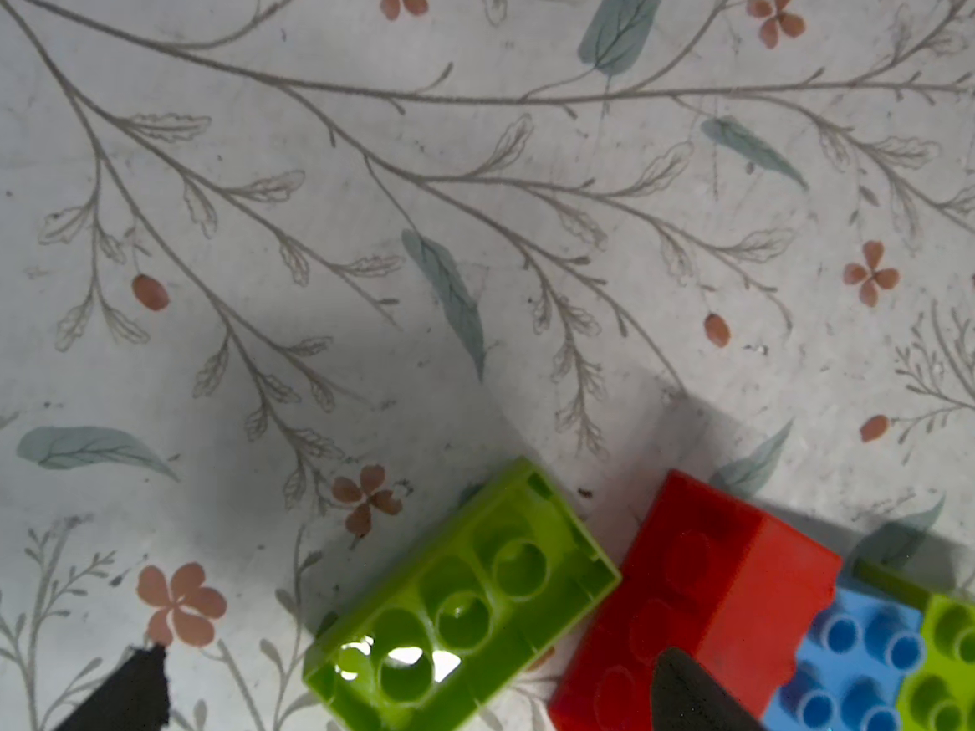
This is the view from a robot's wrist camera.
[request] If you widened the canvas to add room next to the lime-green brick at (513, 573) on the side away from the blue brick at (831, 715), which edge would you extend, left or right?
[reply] left
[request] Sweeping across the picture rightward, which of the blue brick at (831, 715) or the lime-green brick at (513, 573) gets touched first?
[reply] the lime-green brick
